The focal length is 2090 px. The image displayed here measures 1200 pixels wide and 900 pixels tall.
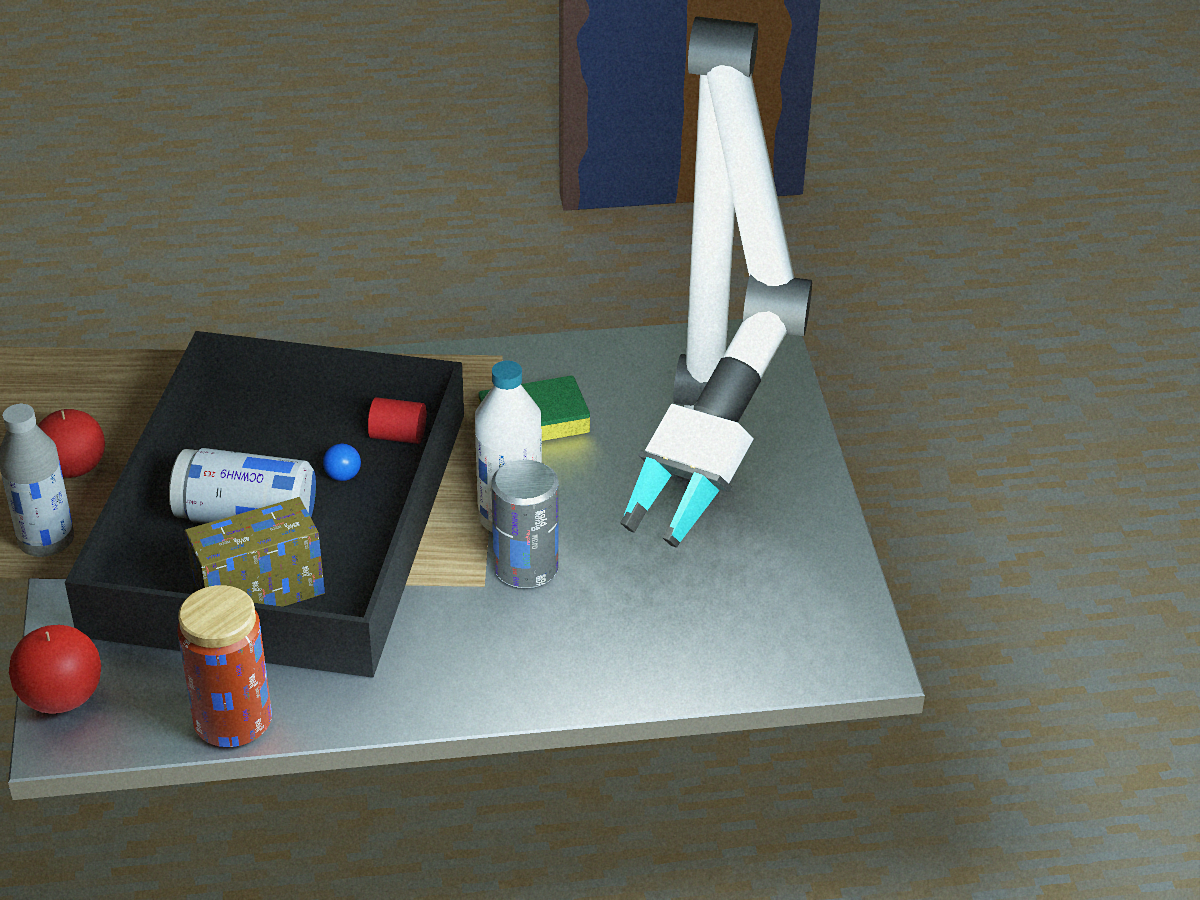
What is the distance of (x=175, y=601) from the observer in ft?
6.55

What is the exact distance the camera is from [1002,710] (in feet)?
9.34

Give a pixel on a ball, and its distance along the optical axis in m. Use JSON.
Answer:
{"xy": [341, 462], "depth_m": 2.201}

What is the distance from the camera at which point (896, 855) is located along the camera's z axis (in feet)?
8.72

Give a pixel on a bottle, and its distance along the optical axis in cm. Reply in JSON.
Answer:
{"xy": [34, 485], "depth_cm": 207.7}

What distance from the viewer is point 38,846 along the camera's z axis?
2.65 metres

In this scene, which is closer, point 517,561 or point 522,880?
point 517,561

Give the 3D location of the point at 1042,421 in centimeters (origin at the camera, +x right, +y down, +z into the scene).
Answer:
(69.9, -4.5, 330.8)

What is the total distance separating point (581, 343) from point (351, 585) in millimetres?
464

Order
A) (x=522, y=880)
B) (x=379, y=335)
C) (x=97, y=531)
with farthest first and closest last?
(x=379, y=335) → (x=522, y=880) → (x=97, y=531)

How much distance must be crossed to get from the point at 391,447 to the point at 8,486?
1.343 feet

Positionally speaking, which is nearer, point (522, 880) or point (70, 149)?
point (522, 880)

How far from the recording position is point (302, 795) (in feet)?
8.92

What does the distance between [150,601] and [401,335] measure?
149.3cm

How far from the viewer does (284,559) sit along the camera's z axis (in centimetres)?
204.6

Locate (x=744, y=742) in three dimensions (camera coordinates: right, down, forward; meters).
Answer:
(0.193, 0.391, 2.797)

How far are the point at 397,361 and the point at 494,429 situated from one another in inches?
9.26

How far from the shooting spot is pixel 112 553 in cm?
210.9

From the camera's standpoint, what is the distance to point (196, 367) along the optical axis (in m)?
2.30
